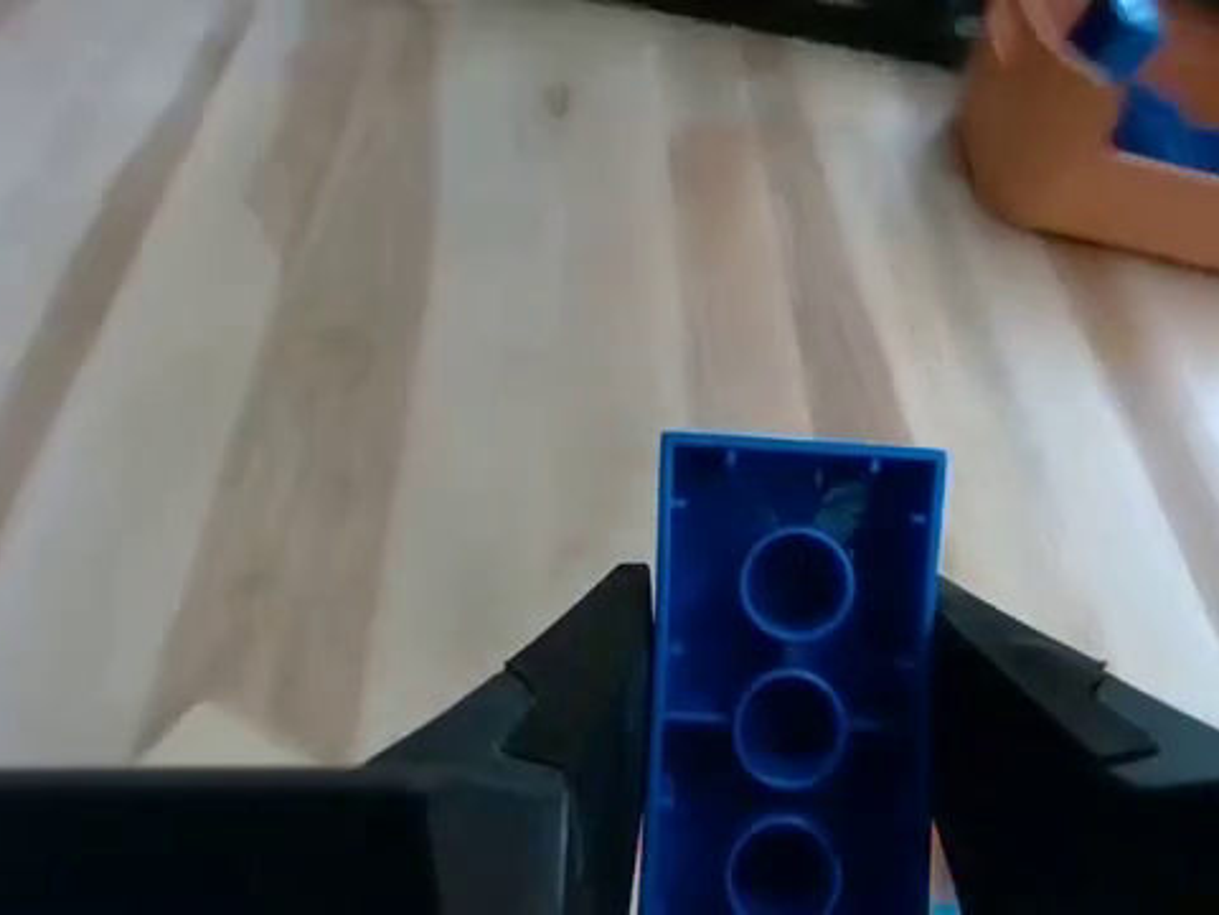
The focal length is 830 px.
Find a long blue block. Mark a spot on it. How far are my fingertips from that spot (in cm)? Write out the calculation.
Where the fingertips would meet: at (780, 605), depth ≈ 10.9 cm
Long blue block: at (796, 519), depth ≈ 9.2 cm
Forward = object depth - fingertip depth = 9.2 - 10.9 = -1.7 cm
Right of the fingertips ≈ 0.0 cm
Down from the fingertips ≈ -1.2 cm
Straight-line distance = √(forward² + right² + down²) = √((-1.7)² + 0.0² + (-1.2)²) = 2.1 cm
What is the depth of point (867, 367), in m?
0.30
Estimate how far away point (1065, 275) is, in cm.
37.1
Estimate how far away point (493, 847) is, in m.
0.05
